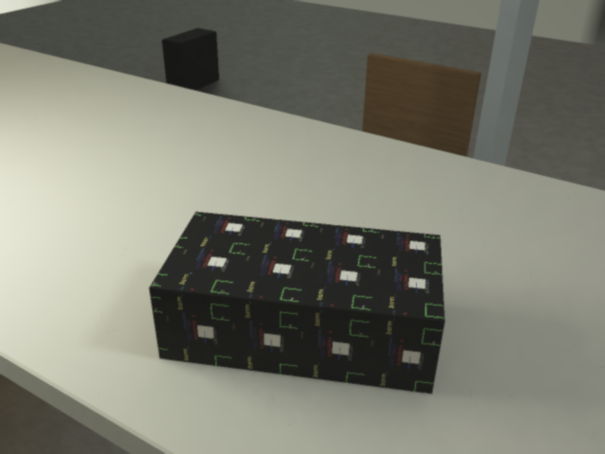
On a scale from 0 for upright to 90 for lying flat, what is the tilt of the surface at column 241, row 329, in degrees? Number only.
0
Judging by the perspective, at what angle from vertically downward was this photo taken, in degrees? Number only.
58
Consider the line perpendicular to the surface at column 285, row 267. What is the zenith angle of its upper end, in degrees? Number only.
0
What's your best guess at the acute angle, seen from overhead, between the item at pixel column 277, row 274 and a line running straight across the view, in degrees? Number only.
9
